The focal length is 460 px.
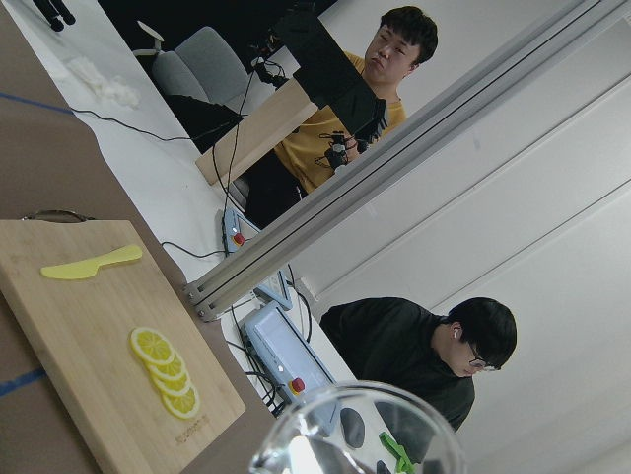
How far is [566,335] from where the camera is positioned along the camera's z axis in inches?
94.31

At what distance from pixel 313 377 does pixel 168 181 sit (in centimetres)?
60.7

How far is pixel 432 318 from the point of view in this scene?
1563 millimetres

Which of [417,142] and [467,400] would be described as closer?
[417,142]

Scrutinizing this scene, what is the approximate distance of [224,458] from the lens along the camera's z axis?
1.880ft

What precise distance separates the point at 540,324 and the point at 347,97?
1.815 m

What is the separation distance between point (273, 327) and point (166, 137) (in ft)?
2.147

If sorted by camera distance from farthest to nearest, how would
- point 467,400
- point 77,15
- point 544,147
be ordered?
point 544,147, point 467,400, point 77,15

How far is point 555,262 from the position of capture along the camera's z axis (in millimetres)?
2378

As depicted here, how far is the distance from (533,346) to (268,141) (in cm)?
190.4

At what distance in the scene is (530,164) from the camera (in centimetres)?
236.1

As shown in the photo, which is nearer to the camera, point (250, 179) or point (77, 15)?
point (77, 15)

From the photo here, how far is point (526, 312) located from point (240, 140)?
185.9 centimetres

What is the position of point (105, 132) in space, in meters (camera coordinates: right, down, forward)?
(-0.489, -0.237, 1.052)

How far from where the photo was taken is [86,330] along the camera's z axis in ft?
1.619

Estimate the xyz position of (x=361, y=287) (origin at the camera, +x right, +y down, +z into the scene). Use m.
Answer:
(0.257, 0.301, 2.616)

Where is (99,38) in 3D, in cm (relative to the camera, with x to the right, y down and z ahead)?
(-65.3, -59.3, 136.6)

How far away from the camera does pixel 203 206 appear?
125.0 cm

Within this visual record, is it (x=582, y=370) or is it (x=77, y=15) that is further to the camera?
(x=582, y=370)

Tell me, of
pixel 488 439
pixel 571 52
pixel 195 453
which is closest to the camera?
pixel 195 453

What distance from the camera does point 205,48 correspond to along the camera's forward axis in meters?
2.430

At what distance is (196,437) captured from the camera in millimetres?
531

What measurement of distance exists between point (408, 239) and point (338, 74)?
142.2cm
